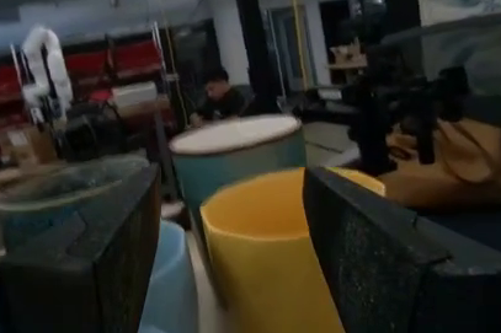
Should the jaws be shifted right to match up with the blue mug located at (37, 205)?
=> No
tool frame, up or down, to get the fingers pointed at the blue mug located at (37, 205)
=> Down
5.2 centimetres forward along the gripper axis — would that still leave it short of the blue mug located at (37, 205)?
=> Yes
